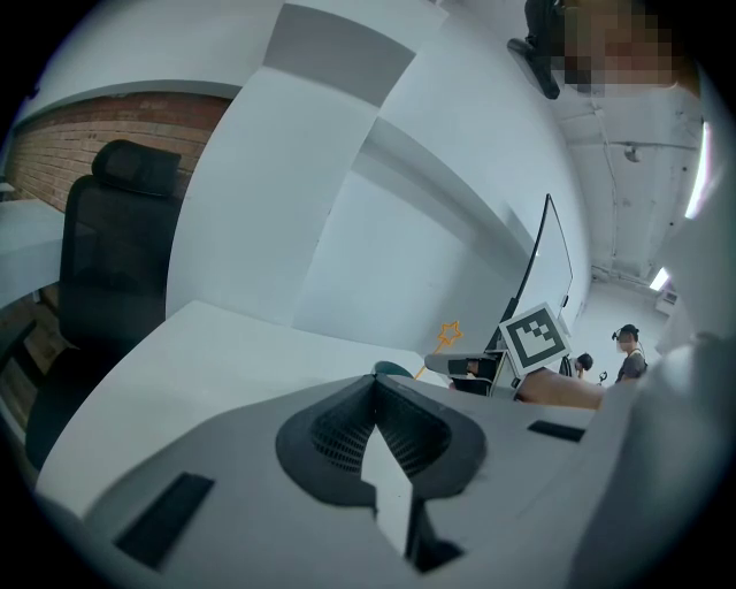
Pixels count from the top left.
point-to-point distance pixel (349, 330)–the star at (450, 334): 25 inches
greater camera distance (pixel (269, 392), the star at (450, 334)): the star at (450, 334)
camera depth of pixel (224, 399): 8 inches
less depth (pixel (303, 366) vs pixel (349, 330)): pixel (303, 366)
range pixel (303, 366) to pixel (227, 180): 20 inches
pixel (227, 180) distance from viewpoint: 13 inches
deeper object, pixel (409, 185) vs pixel (275, 230): pixel (409, 185)
